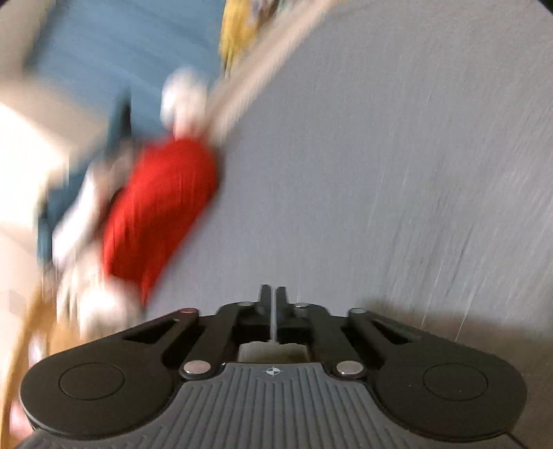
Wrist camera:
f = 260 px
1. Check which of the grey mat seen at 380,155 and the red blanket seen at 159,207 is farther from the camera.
red blanket
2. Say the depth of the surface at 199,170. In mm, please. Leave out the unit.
653
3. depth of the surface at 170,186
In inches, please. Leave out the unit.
24.2
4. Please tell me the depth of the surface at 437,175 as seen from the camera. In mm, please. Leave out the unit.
166
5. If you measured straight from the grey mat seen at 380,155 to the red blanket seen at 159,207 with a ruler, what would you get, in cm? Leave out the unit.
57.7
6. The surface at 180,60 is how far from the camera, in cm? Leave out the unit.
127.3
